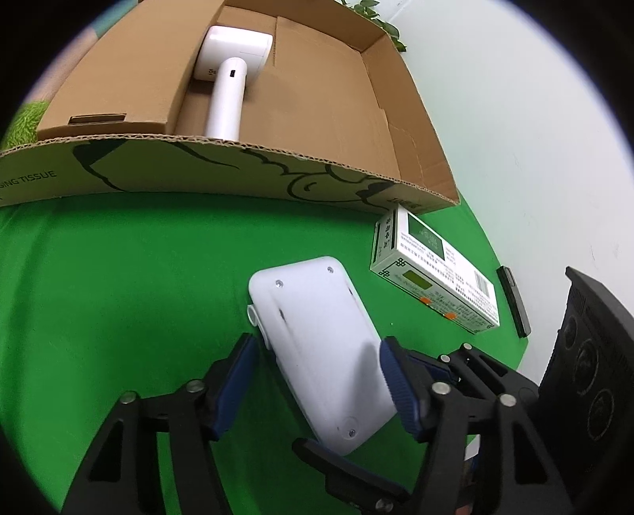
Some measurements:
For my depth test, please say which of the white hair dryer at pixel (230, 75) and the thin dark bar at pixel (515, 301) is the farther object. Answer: thin dark bar
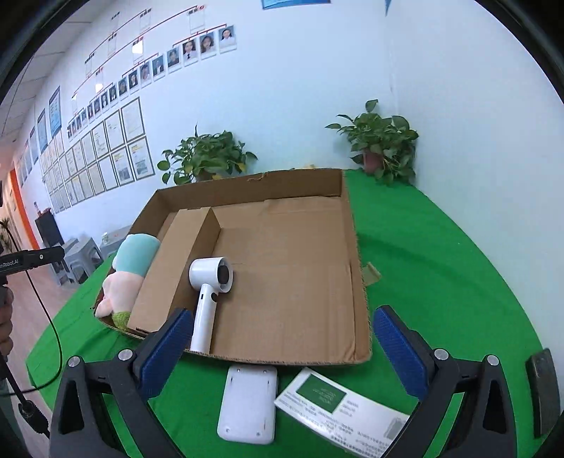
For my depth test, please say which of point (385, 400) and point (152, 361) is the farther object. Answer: point (385, 400)
